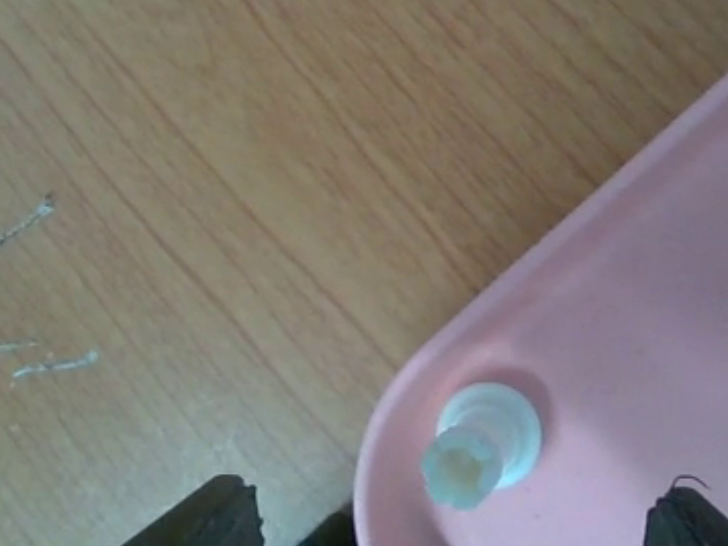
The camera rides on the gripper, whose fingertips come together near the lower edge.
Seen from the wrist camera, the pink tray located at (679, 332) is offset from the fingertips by 3.6 cm to the right.
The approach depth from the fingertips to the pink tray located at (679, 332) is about 4.2 cm.
